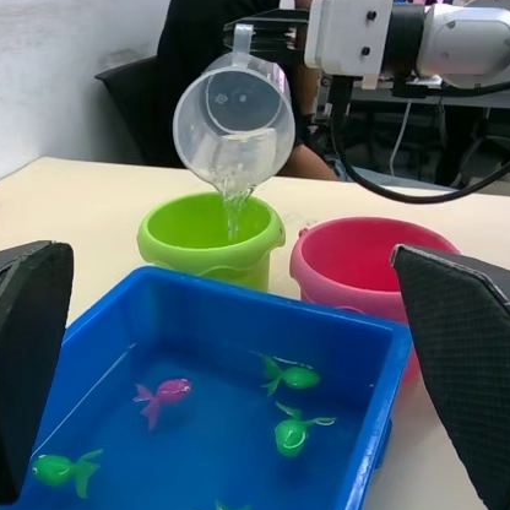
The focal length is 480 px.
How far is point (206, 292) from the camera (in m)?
0.318
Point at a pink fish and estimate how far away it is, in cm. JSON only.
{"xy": [172, 391], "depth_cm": 31.6}
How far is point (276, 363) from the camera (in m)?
0.314
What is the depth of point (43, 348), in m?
0.080
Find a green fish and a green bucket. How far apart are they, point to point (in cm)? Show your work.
Green fish: at (54, 471), depth ~ 26.1 cm
Green bucket: at (182, 235), depth ~ 41.7 cm
Difference in the image plane ~ 15.3 cm
Depth difference = 41.7 - 26.1 = 15.6 cm
Total distance = sqrt(difference in the image plane**2 + depth difference**2) = sqrt(15.3**2 + 15.6**2) = 21.9 cm
